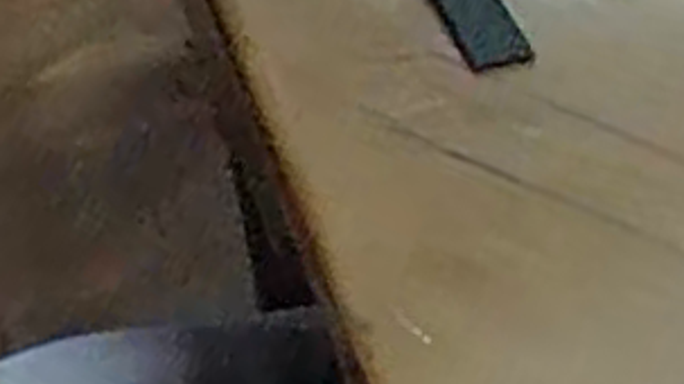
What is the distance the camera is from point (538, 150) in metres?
0.300

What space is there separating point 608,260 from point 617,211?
1.6cm

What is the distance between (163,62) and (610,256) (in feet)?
0.599

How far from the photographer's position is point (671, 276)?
27.0 cm

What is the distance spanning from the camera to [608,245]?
27.9 centimetres

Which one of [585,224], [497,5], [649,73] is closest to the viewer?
[585,224]

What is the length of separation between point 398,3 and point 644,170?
0.095 meters

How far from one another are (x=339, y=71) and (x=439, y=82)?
2.6 cm

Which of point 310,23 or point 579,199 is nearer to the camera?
point 579,199

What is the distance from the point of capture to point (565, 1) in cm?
34.8

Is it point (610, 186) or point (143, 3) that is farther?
point (143, 3)

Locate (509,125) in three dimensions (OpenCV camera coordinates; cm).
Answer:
(4.0, -1.6, 30.8)

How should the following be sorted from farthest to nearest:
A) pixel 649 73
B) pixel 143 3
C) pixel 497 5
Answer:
pixel 143 3, pixel 497 5, pixel 649 73

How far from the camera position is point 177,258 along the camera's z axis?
43.2cm

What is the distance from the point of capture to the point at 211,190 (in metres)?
0.414

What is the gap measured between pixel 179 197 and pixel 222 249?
0.072ft

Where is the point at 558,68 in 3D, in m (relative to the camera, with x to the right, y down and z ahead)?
(0.054, -0.031, 0.323)

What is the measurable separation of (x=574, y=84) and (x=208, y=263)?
155 millimetres

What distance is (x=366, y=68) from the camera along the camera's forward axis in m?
0.335

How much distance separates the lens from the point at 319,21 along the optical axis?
0.358 metres

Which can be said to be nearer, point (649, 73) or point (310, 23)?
point (649, 73)

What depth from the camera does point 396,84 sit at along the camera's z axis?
1.070 feet

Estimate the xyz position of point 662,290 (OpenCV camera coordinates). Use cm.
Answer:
(6.6, 2.0, 26.7)
